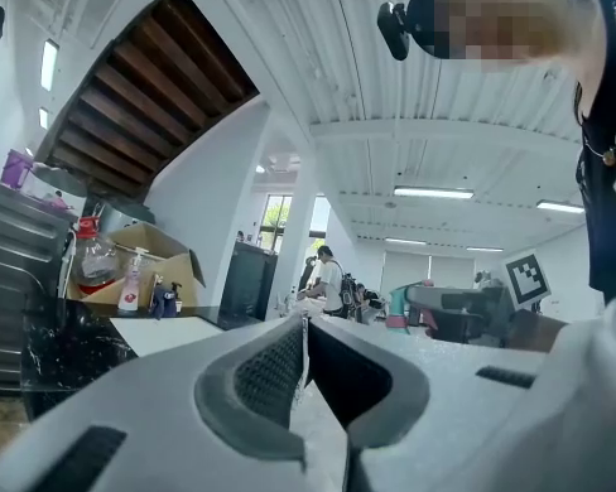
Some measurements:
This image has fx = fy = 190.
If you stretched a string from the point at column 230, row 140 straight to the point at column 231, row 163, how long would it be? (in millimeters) 332 mm
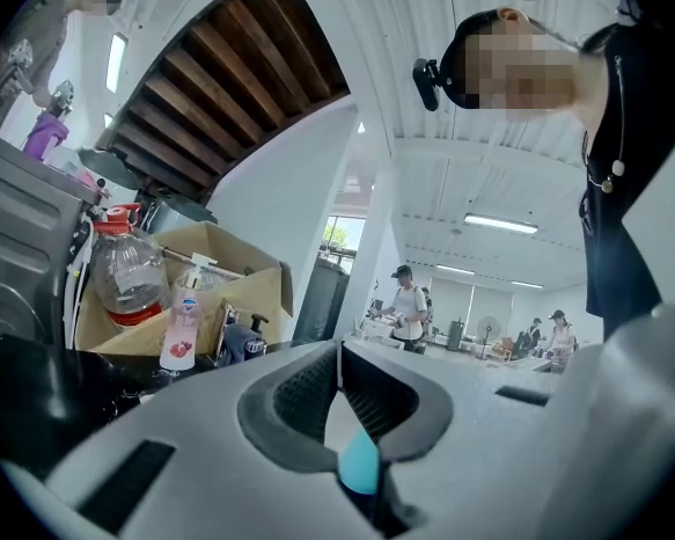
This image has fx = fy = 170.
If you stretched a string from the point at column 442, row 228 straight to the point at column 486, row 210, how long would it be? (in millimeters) 941 mm
